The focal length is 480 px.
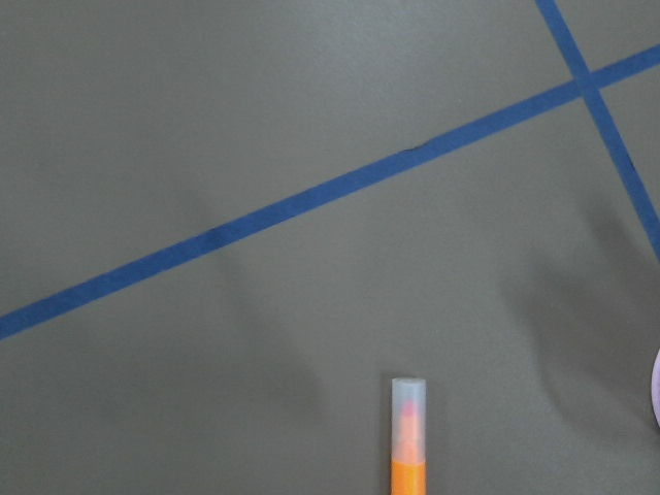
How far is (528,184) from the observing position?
0.242 m

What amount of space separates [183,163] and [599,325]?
0.221 m

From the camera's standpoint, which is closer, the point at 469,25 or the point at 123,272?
the point at 123,272

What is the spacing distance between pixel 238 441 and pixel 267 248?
9.2 centimetres

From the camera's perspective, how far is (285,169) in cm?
23.5

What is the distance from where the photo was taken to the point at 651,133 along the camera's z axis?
249 millimetres

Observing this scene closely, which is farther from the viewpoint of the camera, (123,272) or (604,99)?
(604,99)

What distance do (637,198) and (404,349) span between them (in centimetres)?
14.4

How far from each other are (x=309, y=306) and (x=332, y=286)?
0.58 inches

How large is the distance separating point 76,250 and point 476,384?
20.2 centimetres

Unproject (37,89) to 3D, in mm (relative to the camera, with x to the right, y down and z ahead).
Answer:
(-142, -78, 231)

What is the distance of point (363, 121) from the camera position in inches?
9.44

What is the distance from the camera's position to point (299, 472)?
224 millimetres

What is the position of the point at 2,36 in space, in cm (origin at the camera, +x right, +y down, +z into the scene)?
(-16.0, -10.4, 23.2)

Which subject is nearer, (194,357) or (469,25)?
(194,357)

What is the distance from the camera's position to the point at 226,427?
0.224 meters

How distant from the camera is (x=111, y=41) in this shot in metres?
0.235

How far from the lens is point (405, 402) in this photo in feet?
0.730

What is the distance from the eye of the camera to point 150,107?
0.234 metres

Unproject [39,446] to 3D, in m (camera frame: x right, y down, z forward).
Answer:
(-0.133, 0.090, 0.218)

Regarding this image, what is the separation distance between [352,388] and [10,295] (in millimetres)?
166
